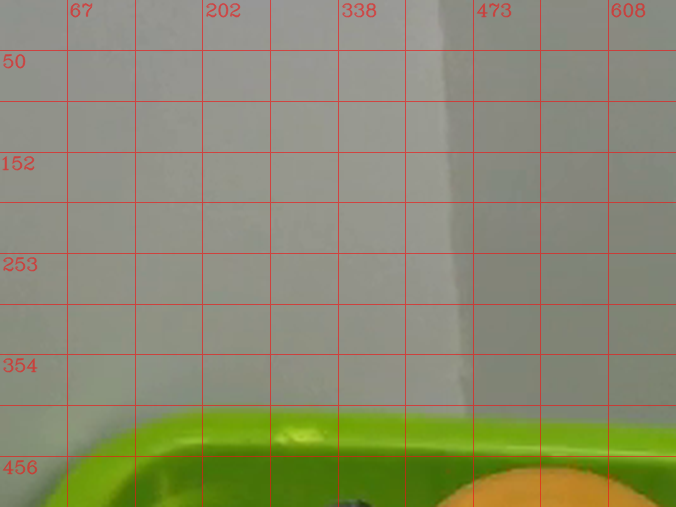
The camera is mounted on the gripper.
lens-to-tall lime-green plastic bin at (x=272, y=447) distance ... 0.368 m
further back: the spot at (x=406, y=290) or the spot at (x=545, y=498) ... the spot at (x=406, y=290)
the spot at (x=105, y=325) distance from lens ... 0.376 m
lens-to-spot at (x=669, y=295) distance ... 0.494 m
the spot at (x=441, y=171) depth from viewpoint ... 0.531 m
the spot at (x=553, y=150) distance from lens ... 0.495 m
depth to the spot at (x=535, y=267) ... 0.533 m
